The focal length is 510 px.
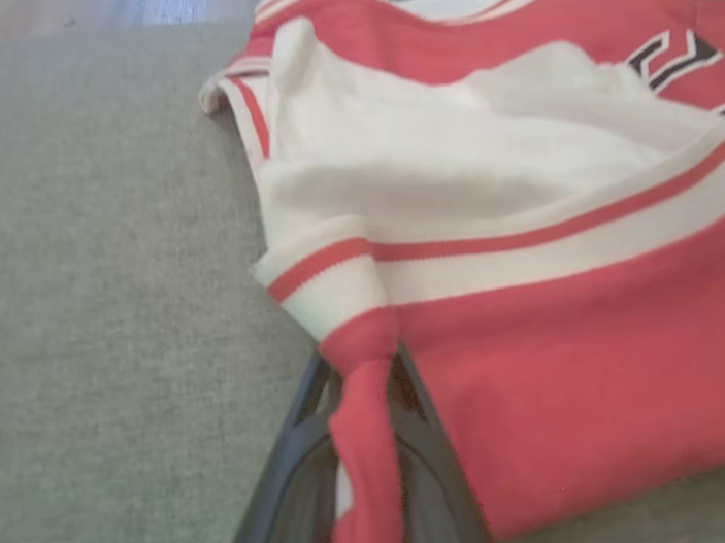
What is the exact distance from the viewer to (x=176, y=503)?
0.09 m

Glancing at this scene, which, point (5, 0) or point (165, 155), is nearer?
point (165, 155)

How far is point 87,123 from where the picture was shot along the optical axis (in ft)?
0.56

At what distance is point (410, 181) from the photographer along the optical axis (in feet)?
0.37

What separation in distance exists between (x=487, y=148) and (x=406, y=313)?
5.6cm

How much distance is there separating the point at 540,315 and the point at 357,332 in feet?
0.14

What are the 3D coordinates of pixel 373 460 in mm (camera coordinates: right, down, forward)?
(2, 27, 69)

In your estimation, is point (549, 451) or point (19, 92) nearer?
point (549, 451)

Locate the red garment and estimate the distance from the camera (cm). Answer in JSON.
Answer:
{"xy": [360, 472], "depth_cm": 6.8}

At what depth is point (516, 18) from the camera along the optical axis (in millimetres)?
220

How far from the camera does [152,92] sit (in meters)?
0.19

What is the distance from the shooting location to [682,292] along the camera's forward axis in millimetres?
107

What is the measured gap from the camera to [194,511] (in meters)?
0.09

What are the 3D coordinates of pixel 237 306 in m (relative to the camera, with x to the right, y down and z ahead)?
(-0.029, 0.008, 0.117)

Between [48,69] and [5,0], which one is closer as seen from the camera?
[48,69]

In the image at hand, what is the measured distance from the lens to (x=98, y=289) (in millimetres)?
120

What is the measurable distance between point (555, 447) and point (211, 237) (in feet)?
0.31

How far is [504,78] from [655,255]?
0.08 meters
